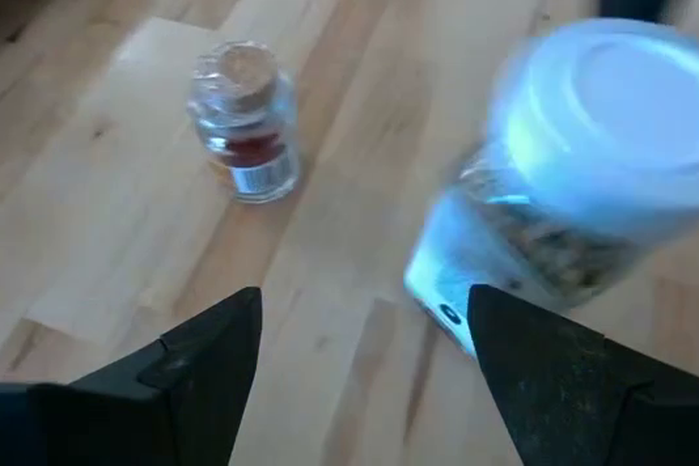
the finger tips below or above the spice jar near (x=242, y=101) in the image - below
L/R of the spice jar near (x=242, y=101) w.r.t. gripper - left
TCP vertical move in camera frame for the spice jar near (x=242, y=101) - up
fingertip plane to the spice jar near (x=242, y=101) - 5 cm
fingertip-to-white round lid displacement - 4 cm to the right / 5 cm up / 2 cm back
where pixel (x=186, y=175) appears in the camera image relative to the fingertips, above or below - above
